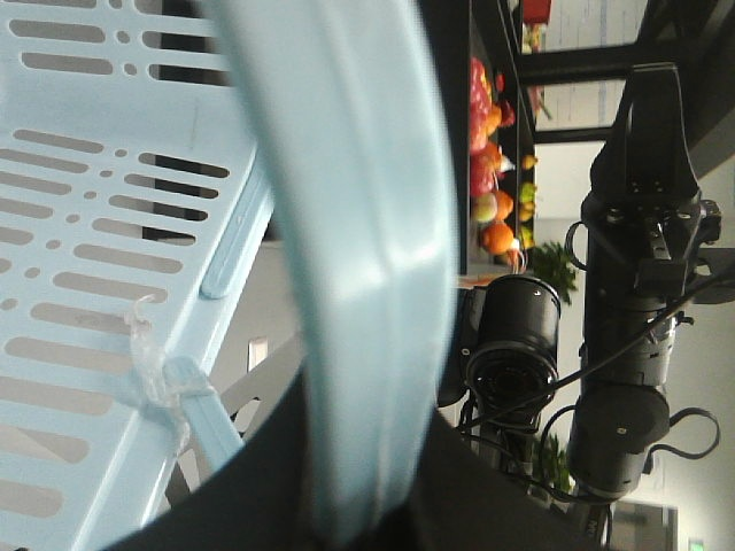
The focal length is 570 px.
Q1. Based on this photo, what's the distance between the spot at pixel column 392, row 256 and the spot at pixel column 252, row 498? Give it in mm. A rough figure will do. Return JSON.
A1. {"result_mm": 33}

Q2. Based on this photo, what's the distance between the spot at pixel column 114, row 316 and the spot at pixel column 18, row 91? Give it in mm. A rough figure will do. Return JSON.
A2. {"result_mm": 152}

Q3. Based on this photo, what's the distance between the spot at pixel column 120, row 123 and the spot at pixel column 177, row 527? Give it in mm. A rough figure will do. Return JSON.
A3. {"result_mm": 284}

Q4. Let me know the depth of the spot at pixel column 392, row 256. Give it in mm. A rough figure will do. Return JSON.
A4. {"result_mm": 70}

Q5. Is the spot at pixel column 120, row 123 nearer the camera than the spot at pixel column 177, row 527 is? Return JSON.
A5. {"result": false}

